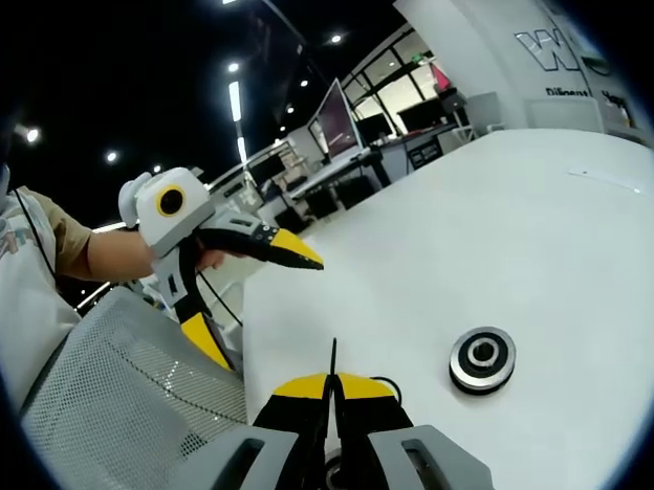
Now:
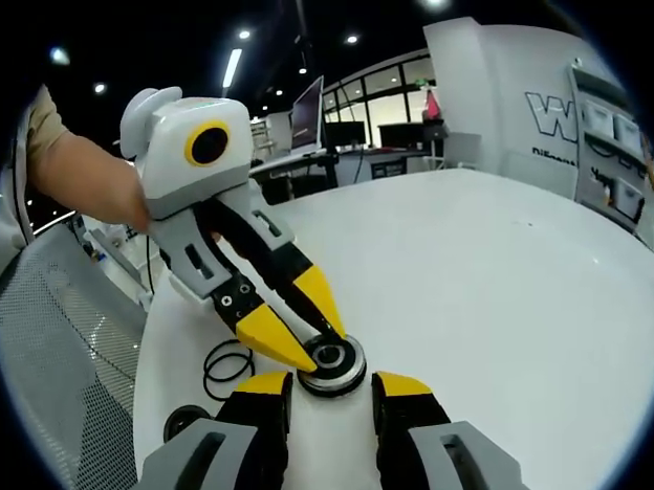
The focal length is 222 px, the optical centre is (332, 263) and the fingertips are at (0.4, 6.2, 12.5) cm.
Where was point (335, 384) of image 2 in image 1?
[494, 383]
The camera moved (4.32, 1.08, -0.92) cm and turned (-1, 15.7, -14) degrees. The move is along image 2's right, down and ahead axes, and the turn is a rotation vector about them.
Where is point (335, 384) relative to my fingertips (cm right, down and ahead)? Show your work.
Match in image 1: (494, 383)
Lens distortion: too large to triangulate
Depth ≈ 10.9 cm
Right of the camera ≈ 0.2 cm
Down from the camera ≈ 6.6 cm
From the fingertips = (right, down, depth) - fingertips = (0.2, 6.6, 10.9) - (0.4, 6.2, 12.5) = (-0.2, 0.4, -1.6) cm
Would closing now pinch that exact spot? yes
